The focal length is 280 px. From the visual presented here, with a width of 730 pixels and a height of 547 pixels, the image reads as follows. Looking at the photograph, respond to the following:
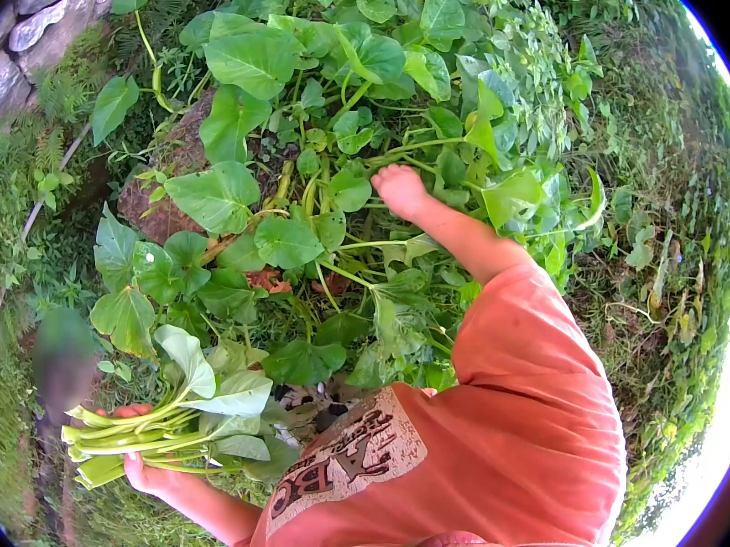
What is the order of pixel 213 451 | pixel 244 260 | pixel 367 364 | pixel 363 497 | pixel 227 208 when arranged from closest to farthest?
pixel 363 497
pixel 213 451
pixel 227 208
pixel 244 260
pixel 367 364

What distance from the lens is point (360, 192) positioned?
464 mm

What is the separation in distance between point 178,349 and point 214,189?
225 millimetres

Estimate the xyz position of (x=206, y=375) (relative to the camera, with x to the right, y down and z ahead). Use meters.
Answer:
(-0.161, 0.106, 0.242)

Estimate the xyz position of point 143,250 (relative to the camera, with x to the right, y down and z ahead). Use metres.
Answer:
(-0.322, -0.034, 0.316)

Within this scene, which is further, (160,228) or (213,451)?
(160,228)

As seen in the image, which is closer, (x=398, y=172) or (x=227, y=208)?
(x=227, y=208)

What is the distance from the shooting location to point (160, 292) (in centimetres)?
34.7

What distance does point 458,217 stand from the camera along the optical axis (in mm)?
386

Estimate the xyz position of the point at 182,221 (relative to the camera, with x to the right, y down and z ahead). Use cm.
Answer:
(-37.3, -10.7, 48.0)

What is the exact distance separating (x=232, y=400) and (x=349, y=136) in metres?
0.44

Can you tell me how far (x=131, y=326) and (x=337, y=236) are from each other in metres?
0.37

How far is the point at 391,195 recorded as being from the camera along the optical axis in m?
0.47

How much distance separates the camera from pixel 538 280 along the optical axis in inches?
11.01

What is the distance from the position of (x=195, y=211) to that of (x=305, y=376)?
0.30 metres

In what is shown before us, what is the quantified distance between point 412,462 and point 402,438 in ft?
0.12

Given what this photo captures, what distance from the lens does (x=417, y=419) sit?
264 mm

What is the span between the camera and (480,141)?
0.36m

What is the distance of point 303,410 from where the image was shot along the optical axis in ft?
1.95

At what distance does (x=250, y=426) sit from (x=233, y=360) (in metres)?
0.09

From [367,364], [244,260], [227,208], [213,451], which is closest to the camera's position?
[213,451]

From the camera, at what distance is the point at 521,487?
0.430 ft

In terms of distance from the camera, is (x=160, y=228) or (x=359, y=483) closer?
(x=359, y=483)
